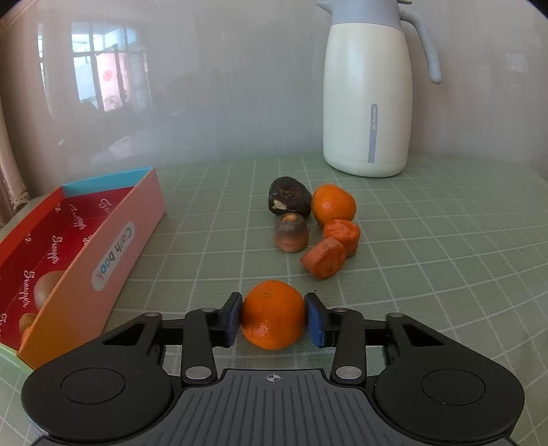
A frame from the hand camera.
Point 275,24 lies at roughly 0.319 m from the camera.
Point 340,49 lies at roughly 0.258 m from the camera.
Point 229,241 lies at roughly 0.244 m from the camera.
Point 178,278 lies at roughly 0.207 m from the camera.
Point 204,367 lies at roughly 0.063 m from the camera.
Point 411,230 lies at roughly 0.236 m from the camera.
